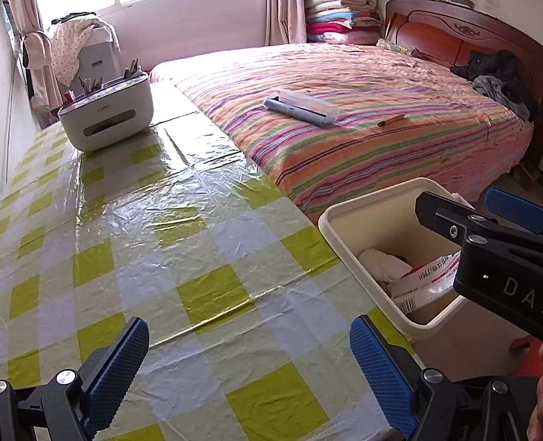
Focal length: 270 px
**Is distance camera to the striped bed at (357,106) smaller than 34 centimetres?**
no

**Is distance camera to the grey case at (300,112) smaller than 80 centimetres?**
yes

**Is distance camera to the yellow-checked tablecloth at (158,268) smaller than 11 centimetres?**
no

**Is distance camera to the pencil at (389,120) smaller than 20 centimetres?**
no

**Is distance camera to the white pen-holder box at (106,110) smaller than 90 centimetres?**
yes

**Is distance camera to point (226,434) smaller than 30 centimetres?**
yes

